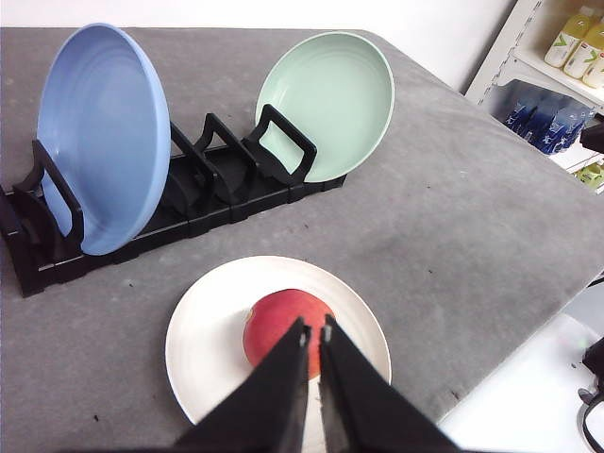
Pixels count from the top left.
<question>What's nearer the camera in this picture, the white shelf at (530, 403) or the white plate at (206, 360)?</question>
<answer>the white plate</answer>
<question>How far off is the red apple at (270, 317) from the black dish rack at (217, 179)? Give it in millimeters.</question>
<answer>roughly 171 mm</answer>
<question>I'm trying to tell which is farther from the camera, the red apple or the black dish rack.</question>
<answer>the black dish rack</answer>
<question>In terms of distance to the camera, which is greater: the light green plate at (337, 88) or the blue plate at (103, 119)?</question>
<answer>The light green plate, it's more distant.</answer>
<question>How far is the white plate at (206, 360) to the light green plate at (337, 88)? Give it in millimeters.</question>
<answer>About 390 mm apart.</answer>
